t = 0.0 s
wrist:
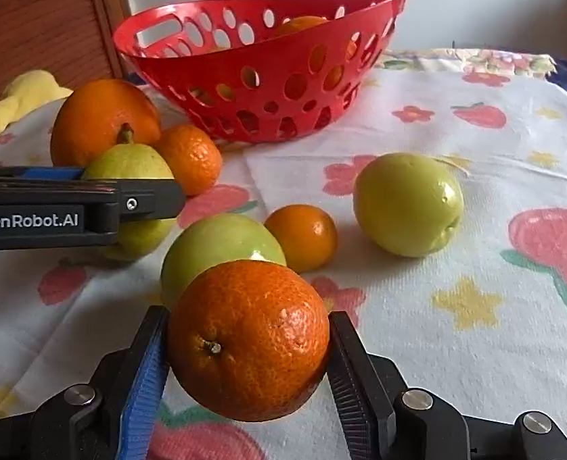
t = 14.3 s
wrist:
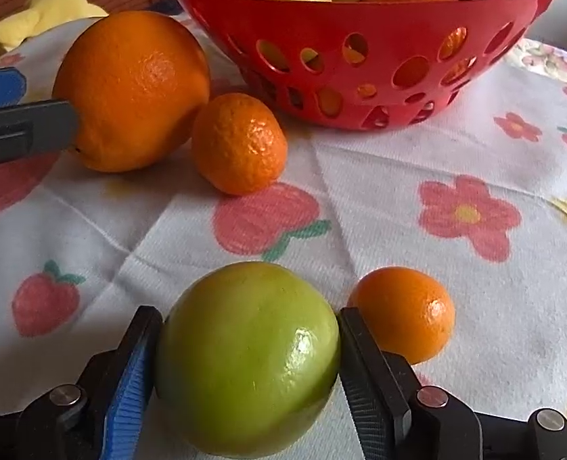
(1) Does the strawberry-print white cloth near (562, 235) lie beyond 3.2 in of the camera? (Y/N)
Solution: Y.
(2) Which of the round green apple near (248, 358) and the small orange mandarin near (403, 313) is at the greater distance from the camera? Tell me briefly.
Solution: Farther: the small orange mandarin
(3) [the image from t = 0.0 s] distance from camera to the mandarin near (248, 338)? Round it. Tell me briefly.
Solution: About 4 in.
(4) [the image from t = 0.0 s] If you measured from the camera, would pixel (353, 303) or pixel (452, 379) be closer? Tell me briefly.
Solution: Going with pixel (452, 379).
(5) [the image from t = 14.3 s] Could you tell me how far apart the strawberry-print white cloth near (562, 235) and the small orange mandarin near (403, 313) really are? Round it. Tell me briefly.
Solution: It comes to 5 in.
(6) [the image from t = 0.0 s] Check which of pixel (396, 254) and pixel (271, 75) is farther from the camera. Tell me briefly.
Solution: Pixel (271, 75) is the more distant one.
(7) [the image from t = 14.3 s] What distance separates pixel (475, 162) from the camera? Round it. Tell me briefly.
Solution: Roughly 8 in.
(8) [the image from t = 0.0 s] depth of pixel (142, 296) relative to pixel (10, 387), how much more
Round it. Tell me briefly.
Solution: Just about 2 in.
